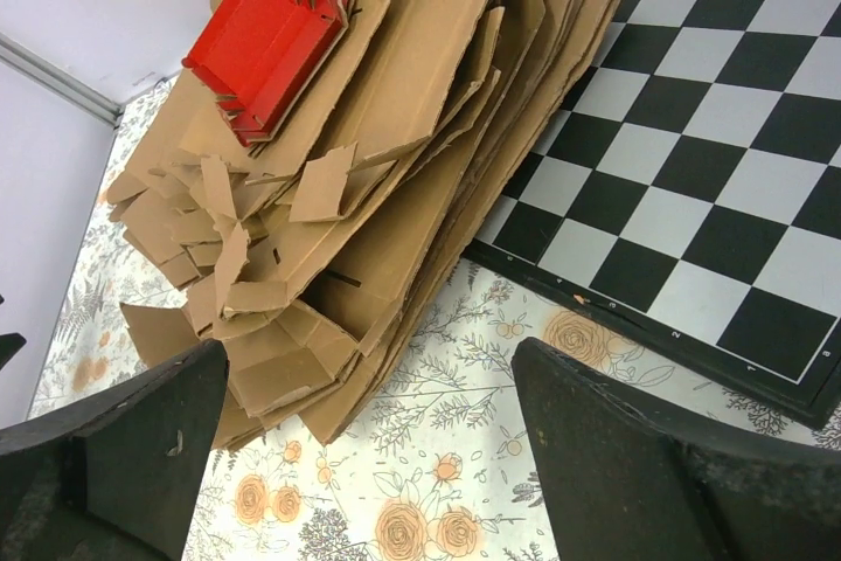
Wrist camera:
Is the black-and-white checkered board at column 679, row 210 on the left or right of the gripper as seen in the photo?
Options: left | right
right
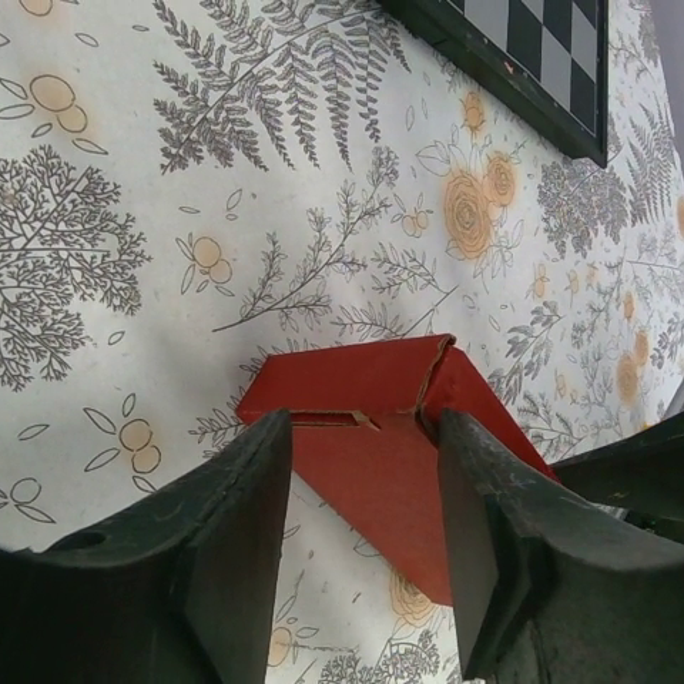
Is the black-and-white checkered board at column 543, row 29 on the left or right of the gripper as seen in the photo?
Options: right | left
right
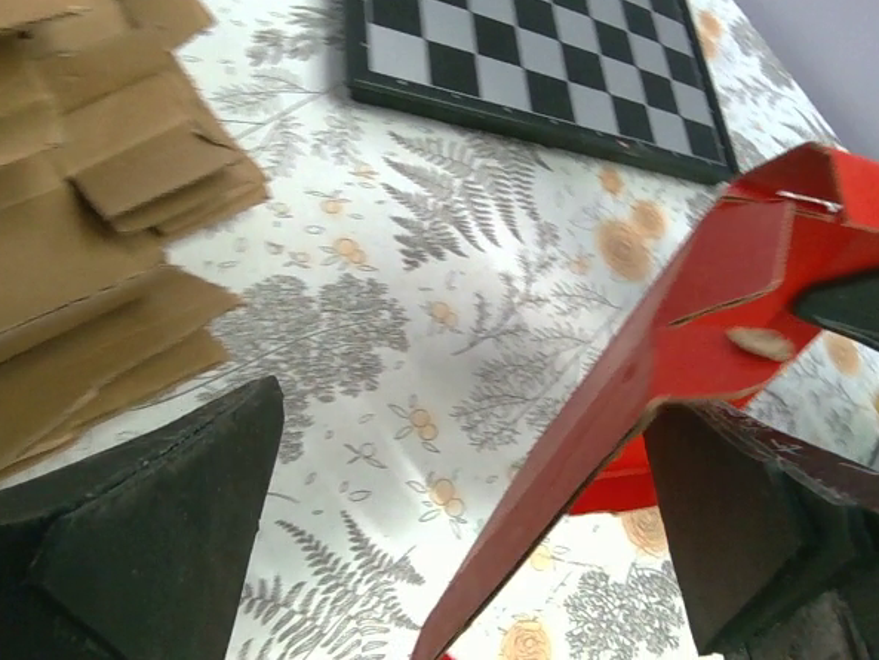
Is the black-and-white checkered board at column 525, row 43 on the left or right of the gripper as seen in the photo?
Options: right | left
right
